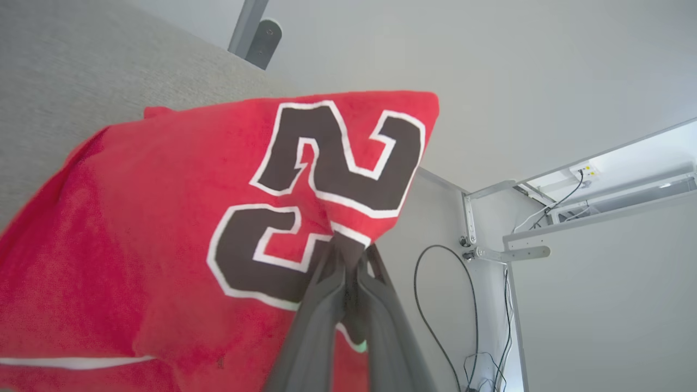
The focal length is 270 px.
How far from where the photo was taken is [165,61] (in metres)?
0.26

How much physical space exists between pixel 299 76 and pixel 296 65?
26 millimetres

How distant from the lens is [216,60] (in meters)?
0.29

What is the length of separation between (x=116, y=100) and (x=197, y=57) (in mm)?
98

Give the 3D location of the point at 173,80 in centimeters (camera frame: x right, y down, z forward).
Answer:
(-16.6, -10.8, 25.3)

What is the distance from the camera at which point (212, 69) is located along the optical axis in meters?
0.29

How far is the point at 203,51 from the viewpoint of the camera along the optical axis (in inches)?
11.33

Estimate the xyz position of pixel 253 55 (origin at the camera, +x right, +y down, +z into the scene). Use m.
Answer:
(-0.201, -0.295, 0.570)

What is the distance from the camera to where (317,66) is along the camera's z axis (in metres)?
0.60

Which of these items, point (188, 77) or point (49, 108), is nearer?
point (49, 108)

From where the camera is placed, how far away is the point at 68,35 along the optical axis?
20.8 cm

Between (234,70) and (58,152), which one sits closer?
(58,152)

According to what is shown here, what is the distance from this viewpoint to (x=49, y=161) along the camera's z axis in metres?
0.17

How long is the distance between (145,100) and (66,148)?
7.2 centimetres

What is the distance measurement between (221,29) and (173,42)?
0.24 meters

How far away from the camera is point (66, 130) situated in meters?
0.19
